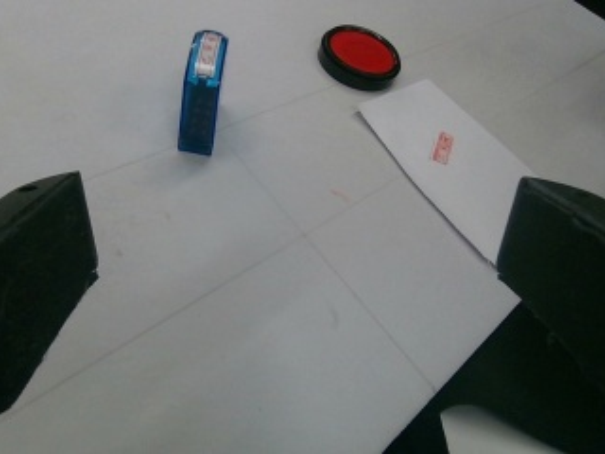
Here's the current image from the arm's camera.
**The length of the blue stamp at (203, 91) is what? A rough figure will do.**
0.07 metres

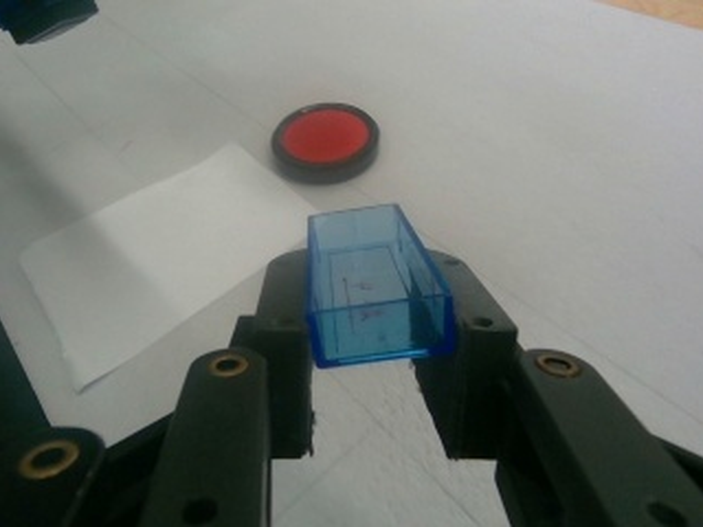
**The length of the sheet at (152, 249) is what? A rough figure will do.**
0.15 metres

